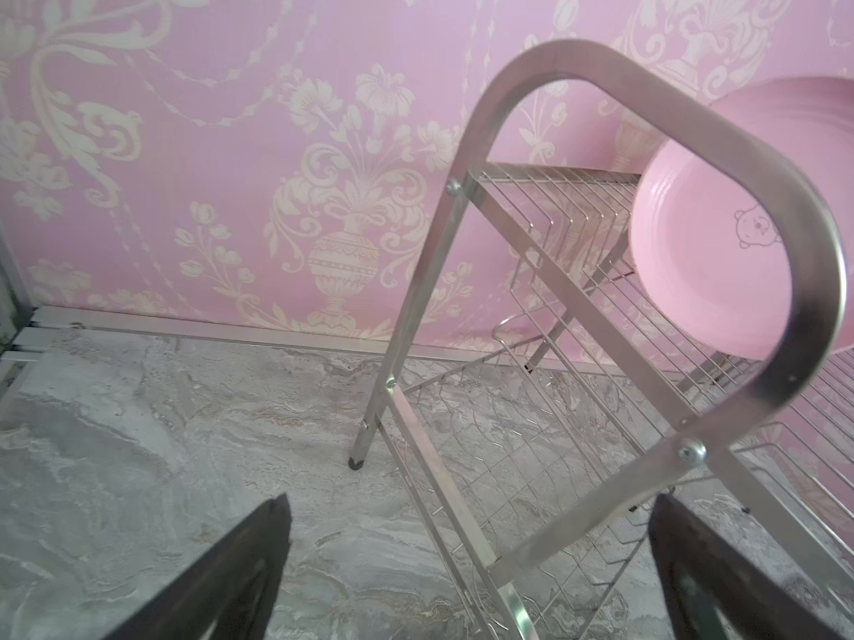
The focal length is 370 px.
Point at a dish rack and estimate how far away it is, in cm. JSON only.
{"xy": [537, 439], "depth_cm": 53.5}
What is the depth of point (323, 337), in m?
0.51
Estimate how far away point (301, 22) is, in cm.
29.5
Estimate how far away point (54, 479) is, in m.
0.31
